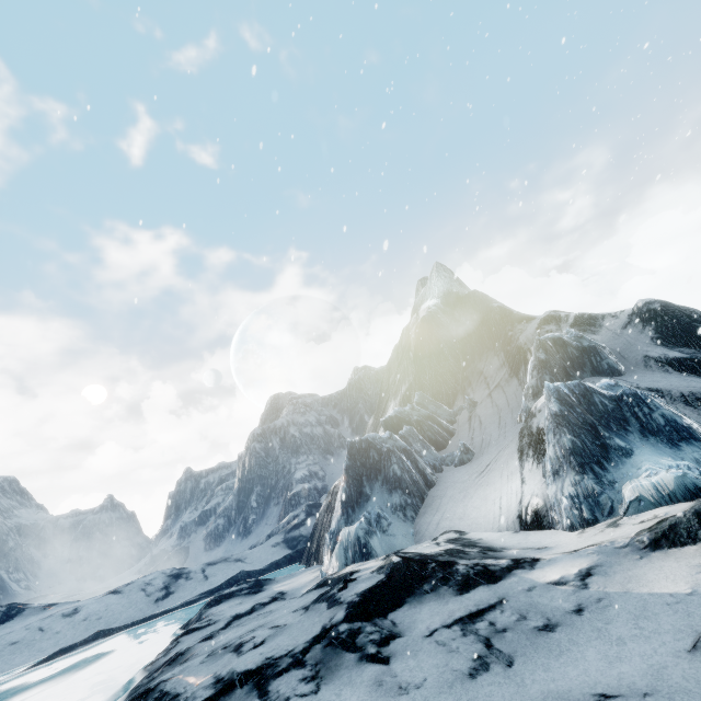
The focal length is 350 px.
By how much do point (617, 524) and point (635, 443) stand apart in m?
5.58

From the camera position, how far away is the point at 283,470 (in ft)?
212

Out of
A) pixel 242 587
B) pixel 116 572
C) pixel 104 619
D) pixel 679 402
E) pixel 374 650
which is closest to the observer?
pixel 374 650

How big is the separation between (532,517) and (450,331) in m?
32.3

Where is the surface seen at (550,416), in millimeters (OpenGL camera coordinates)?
(9936, -3294, -17422)

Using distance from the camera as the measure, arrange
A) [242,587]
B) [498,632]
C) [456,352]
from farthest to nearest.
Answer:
[456,352] > [242,587] > [498,632]

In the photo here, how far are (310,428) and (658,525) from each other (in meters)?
67.3

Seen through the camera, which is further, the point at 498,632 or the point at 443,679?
the point at 498,632

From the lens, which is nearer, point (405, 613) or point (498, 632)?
point (498, 632)

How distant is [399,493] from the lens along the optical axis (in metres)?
22.3

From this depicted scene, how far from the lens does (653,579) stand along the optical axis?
714cm

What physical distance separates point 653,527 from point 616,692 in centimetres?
602

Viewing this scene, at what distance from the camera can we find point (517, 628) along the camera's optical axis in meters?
7.02

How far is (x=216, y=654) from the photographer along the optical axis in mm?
9891

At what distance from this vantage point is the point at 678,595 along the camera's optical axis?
6398mm

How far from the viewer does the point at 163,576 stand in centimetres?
3419

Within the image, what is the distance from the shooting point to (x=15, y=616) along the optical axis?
3062cm

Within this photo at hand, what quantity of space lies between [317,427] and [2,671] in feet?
170

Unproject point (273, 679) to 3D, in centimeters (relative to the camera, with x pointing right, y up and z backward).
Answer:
(-167, -713, -760)

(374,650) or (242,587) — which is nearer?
(374,650)

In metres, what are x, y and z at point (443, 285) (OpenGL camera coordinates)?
(14.49, 10.20, -54.88)

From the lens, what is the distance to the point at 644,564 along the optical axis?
7.75 metres

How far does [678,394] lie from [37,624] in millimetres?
48183
